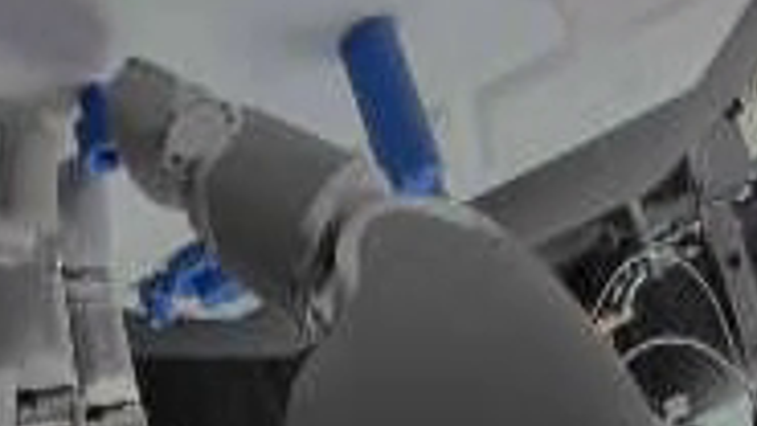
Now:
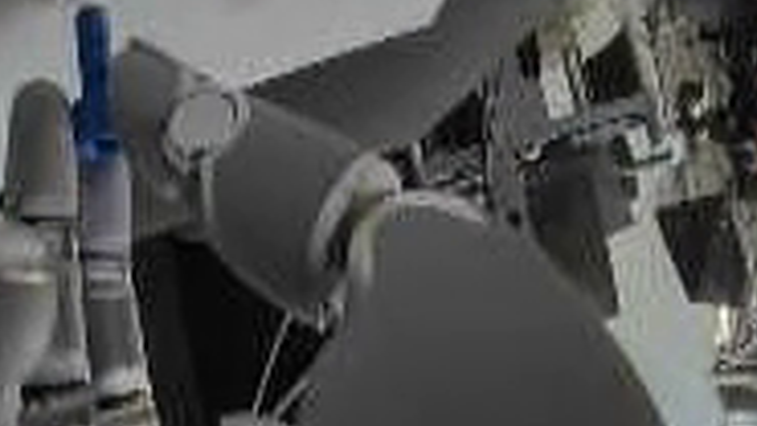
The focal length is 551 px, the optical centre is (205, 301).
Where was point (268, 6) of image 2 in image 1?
[624, 93]
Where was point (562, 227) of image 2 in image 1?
out of view
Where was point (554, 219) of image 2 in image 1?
out of view
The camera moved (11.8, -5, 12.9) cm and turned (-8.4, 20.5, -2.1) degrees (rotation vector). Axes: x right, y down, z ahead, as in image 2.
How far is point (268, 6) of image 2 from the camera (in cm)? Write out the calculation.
In image 1: (624, 93)
Lens distortion: too large to triangulate
Estimated depth ≈ 16.7 cm
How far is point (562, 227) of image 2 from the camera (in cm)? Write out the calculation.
In image 1: out of view, so can't triangulate
Estimated depth ≈ 119.7 cm
